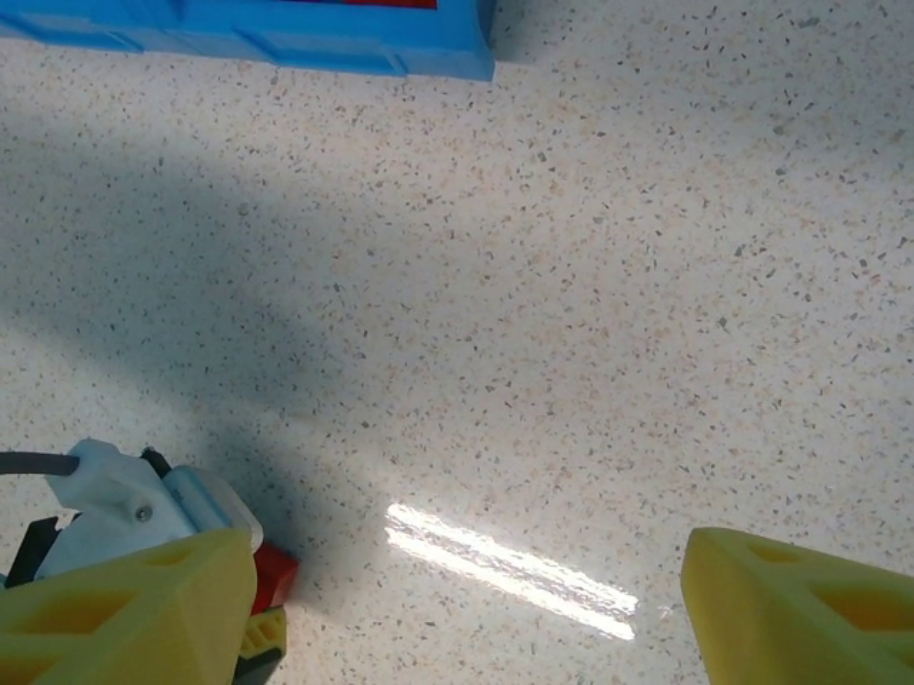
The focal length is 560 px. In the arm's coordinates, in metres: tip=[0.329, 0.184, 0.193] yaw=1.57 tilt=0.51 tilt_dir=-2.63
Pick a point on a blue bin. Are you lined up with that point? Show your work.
Blue bin: pixel (389, 42)
Going straight down, the gripper lands at: (565, 411)
Error right in the image ≈ -0.063 m
Error up in the image ≈ 0.155 m
Image right, in the arm's axes = (cos(yaw), sin(yaw)) = (cos(1.57), sin(1.57)) = (0.001, 1.000)
Image up, in the arm's axes = (-sin(yaw), cos(yaw)) = (-1.000, 0.001)
Move = error right · image right + error up · image up = -0.063 · (0.001, 1.000) + 0.155 · (-1.000, 0.001) = (-0.155, -0.063) m
New position = tip + move = (0.329, 0.184) + (-0.155, -0.063) = (0.174, 0.121) m
Length of the move = √((-0.155)² + (-0.063)²) = 0.167 m
Lined up (within 0.02 m)? 0.167 ≥ 0.02, so no
